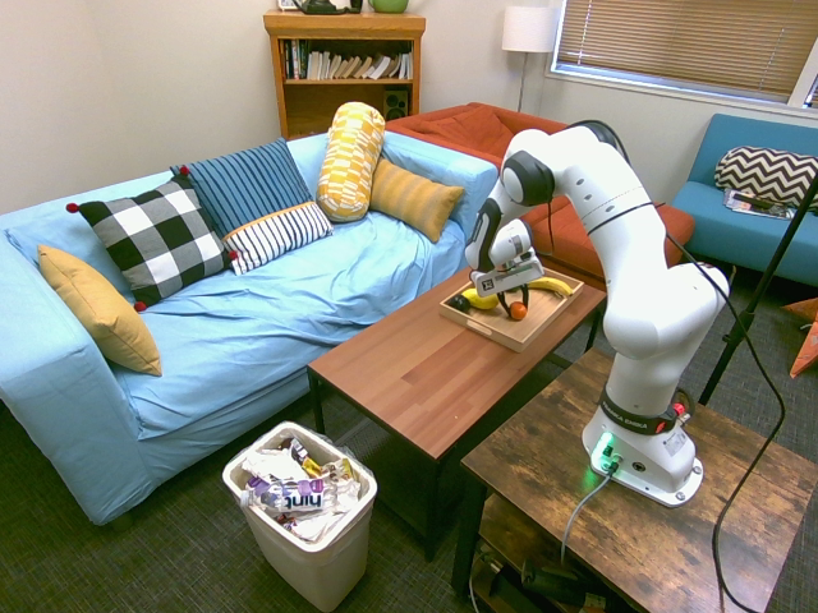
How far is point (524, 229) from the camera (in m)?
1.282
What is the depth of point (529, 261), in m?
1.415
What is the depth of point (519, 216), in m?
1.134
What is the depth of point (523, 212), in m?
1.125
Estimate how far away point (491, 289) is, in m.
1.460
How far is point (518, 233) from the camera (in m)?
1.277
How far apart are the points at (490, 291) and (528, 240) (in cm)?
22.7
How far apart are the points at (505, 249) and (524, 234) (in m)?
0.066
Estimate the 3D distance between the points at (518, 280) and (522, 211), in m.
0.363
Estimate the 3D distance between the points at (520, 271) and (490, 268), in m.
0.203
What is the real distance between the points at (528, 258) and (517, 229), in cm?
15.2
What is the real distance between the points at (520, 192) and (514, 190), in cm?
1.6
